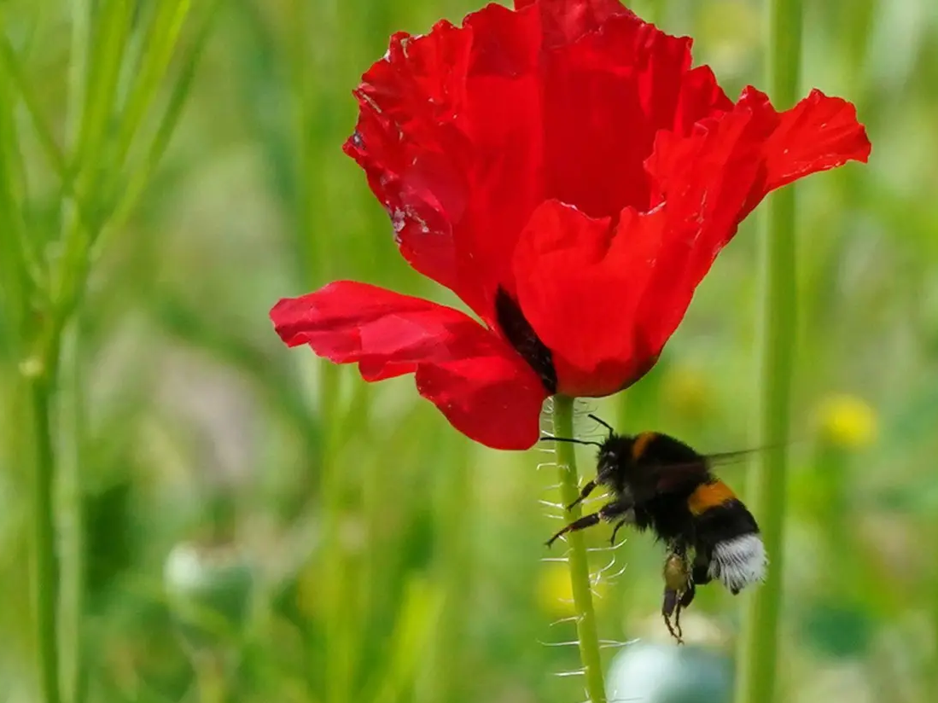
Which lies at the greater depth: the hairy green stem at (581, 586) or the bumblebee?
The bumblebee
Could you figure out which of the ruffled red petal at (667, 242) and the seed pod at (669, 701) is farther away?
The seed pod
Estimate the real-world distance between the bumblebee at (674, 514) and the hairy green stem at (581, 586). No need to be exact.
35 mm
